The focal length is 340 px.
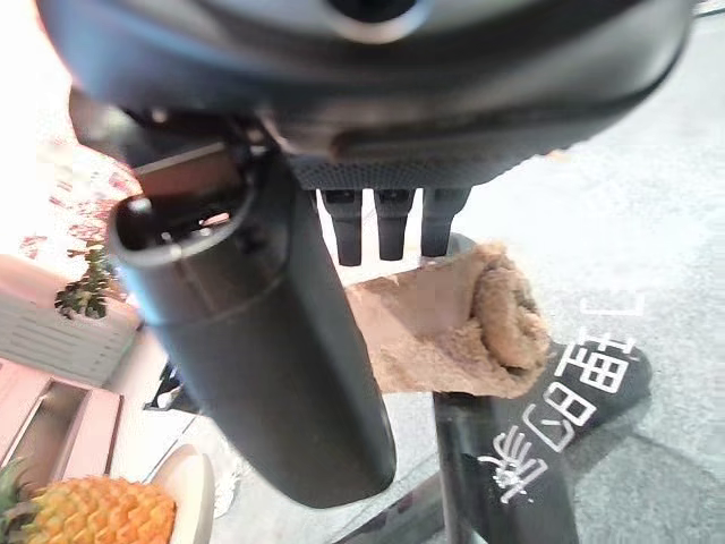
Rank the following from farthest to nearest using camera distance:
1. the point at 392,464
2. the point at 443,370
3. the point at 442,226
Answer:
the point at 443,370 > the point at 442,226 > the point at 392,464

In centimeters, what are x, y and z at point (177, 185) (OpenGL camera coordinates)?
(-3.0, 1.6, -5.7)

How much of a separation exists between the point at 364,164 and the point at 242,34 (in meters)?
0.029

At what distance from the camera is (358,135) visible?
5.4 centimetres

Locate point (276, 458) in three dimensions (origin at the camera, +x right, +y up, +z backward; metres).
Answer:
(-0.019, -0.042, -0.081)

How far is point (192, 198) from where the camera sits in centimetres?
5.9

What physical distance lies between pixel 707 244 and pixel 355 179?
0.581 metres

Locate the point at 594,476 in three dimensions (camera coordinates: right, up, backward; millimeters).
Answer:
(282, -236, -406)

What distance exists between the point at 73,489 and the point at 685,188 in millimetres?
827

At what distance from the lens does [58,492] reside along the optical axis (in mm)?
308

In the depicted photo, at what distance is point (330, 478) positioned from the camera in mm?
87

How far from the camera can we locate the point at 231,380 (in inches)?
2.61

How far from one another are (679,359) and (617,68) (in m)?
0.510

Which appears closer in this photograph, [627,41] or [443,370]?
[627,41]

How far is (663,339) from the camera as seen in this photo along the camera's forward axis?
42.4cm

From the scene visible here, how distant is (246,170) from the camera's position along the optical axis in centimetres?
5.8

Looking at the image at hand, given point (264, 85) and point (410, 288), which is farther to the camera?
point (410, 288)

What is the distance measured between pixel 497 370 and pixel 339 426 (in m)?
0.105

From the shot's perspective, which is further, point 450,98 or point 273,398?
point 273,398

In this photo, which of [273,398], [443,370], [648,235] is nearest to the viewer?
[273,398]

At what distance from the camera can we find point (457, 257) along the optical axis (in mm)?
147

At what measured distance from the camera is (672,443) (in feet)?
1.212

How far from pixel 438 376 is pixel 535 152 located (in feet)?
0.427
